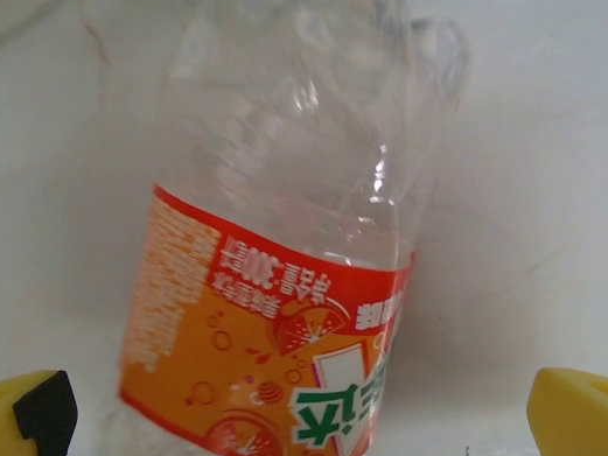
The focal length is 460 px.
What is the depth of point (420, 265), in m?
0.12
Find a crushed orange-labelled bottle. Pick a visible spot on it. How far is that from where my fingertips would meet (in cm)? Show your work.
Where the fingertips would meet: at (300, 393), depth ≈ 9.4 cm
Crushed orange-labelled bottle: at (268, 341), depth ≈ 7.6 cm
Ahead = object depth - fingertip depth = 7.6 - 9.4 = -1.8 cm
Right of the fingertips ≈ -0.5 cm
Down from the fingertips ≈ -1.5 cm
Total distance = sqrt(ahead^2 + right^2 + down^2) = sqrt((-1.8)^2 + (-0.5)^2 + (-1.5)^2) = 2.4 cm
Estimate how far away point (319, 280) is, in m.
0.07
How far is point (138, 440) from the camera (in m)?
0.14
